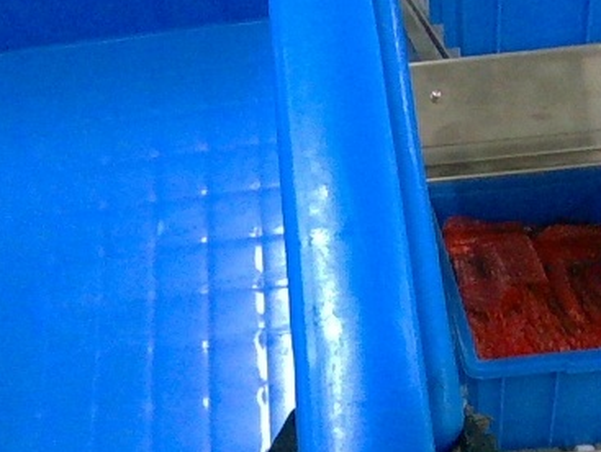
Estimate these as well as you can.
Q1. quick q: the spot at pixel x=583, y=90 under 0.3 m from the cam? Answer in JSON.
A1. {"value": false}

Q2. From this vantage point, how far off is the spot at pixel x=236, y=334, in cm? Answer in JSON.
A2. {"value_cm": 24.8}

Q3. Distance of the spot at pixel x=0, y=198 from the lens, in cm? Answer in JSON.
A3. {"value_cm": 28.4}

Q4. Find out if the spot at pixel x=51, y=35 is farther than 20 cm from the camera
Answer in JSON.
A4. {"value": true}

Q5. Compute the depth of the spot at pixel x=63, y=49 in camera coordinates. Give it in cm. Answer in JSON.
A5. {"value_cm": 30.9}

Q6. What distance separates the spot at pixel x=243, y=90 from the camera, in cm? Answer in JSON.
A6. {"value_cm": 29.4}

